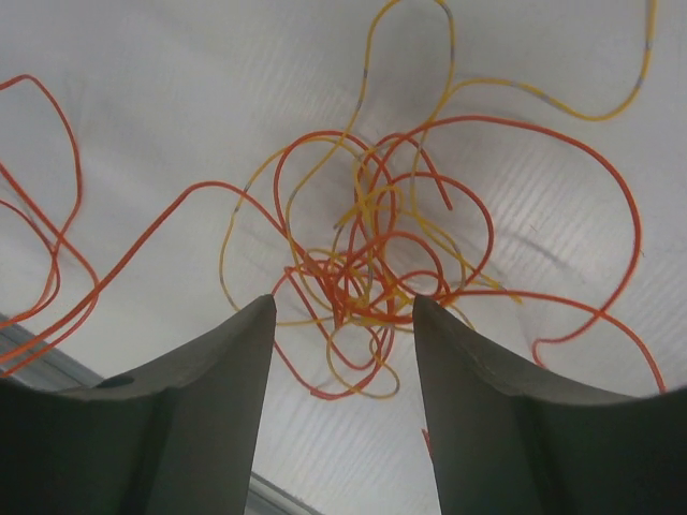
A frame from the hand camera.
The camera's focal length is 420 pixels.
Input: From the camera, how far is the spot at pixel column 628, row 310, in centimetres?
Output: About 18.5 cm
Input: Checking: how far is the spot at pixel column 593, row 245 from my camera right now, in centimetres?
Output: About 18.0 cm
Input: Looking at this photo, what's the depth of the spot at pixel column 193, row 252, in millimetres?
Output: About 222 mm
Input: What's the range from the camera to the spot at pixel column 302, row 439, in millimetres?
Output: About 241 mm
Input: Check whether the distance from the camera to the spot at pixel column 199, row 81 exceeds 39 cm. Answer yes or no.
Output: No
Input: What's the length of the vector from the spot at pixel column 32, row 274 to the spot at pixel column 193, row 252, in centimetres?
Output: About 11.1 cm
